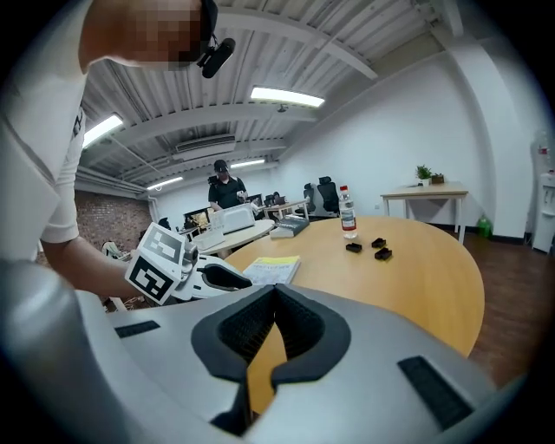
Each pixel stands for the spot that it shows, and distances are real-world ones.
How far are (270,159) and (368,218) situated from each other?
5291 millimetres

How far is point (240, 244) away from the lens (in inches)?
36.76

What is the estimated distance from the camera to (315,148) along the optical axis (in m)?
3.237

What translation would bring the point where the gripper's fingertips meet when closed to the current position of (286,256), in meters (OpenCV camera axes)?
(0.052, 0.095, 0.434)

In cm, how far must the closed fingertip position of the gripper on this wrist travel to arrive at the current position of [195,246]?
15.8

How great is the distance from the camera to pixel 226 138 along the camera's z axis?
2736 mm

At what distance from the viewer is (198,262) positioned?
214 mm

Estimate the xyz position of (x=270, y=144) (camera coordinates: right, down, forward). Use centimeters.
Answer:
(-16.8, -257.5, 402.4)

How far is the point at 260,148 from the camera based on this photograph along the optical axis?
393.8 centimetres

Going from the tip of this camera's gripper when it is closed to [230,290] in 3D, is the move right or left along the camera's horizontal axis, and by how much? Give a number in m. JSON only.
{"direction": "left", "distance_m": 0.070}

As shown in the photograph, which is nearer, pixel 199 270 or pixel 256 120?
pixel 199 270

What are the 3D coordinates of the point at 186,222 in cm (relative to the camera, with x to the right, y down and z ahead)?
(-338.7, 4.6, 443.6)

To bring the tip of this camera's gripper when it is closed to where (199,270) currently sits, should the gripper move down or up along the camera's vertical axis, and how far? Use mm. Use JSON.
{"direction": "down", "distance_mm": 34}

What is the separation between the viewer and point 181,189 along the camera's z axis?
169.23 inches

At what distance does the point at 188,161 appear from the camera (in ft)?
10.259

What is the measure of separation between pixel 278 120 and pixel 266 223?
3117 mm

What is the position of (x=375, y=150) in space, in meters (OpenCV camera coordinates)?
(1.852, -1.326, 1.936)

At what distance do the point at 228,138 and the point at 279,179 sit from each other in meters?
3.005

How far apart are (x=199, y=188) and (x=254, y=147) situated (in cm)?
262.4

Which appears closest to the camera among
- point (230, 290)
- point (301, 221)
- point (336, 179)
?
point (230, 290)

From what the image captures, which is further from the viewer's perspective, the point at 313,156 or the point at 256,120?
the point at 313,156

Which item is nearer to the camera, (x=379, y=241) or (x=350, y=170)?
(x=379, y=241)

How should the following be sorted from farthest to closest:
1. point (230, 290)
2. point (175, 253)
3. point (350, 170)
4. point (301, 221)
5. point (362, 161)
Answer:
point (350, 170) > point (362, 161) > point (301, 221) > point (230, 290) > point (175, 253)

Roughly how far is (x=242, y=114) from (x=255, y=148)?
1.834 m

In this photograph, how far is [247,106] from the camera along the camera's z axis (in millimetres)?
2053

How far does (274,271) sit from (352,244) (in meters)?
0.302

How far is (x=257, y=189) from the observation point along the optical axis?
17.124 feet
